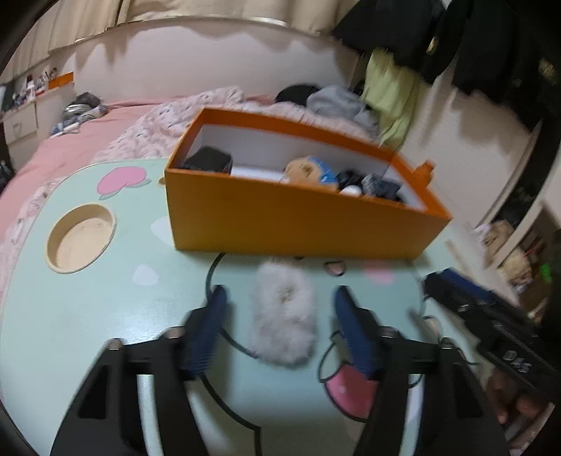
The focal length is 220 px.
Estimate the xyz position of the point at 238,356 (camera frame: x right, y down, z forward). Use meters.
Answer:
(-0.023, 0.070, 0.110)

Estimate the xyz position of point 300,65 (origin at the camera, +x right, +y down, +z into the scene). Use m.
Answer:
(0.132, -1.050, 1.025)

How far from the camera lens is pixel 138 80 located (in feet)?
2.710

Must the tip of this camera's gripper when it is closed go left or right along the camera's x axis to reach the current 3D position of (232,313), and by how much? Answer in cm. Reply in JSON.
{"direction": "left", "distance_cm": 2.9}

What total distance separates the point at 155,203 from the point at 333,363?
19.6 centimetres

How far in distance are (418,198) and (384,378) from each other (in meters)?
0.214

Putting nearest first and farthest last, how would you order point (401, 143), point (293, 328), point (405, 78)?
1. point (293, 328)
2. point (405, 78)
3. point (401, 143)

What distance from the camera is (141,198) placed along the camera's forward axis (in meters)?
0.175

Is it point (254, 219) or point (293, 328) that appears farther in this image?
point (254, 219)

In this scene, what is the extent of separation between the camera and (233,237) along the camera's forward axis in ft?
0.479

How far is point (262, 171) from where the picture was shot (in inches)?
9.29

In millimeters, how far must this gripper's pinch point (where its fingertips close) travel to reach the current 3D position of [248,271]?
33

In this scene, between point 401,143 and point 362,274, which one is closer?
point 362,274

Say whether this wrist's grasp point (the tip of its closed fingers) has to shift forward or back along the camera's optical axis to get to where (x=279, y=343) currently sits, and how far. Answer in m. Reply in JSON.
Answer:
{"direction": "back", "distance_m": 0.036}

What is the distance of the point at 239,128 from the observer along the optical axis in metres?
0.196

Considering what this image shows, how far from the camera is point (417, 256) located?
216 millimetres

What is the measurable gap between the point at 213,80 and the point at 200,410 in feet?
4.616

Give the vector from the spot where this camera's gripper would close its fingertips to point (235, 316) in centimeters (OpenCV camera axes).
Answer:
(-2.7, 1.6, -0.3)

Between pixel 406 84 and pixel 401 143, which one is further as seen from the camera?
pixel 401 143

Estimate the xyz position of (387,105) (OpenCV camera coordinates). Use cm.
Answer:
(50.6, -60.7, 78.2)

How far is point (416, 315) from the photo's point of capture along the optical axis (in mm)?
158

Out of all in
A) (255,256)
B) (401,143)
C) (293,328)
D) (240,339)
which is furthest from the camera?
(401,143)

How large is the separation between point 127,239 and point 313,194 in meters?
0.145

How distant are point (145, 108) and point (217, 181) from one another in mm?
1268

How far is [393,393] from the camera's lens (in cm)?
4.4

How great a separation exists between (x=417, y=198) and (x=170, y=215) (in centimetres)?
24.0

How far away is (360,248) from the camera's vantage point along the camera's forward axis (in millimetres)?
179
